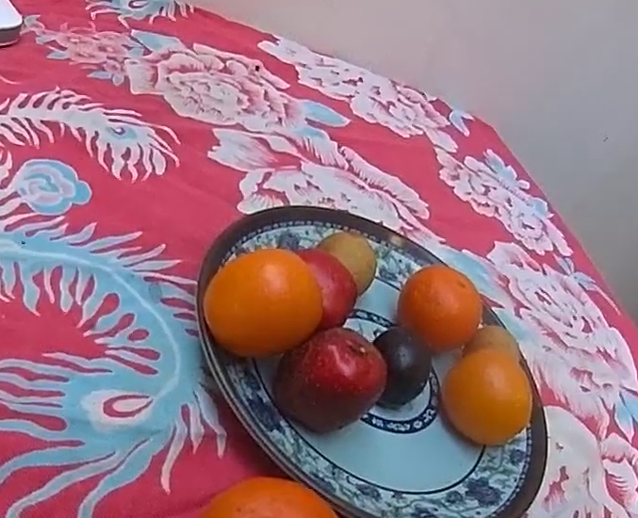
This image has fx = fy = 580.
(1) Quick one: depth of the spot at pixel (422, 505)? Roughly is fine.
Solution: about 17 centimetres
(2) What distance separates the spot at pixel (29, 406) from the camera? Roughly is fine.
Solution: about 14 centimetres
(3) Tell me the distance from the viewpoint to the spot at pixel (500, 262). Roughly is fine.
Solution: about 35 centimetres
